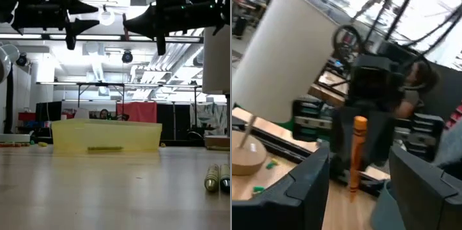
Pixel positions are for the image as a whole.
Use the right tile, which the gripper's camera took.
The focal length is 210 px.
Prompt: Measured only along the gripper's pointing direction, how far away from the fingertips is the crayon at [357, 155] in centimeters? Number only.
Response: 7.0

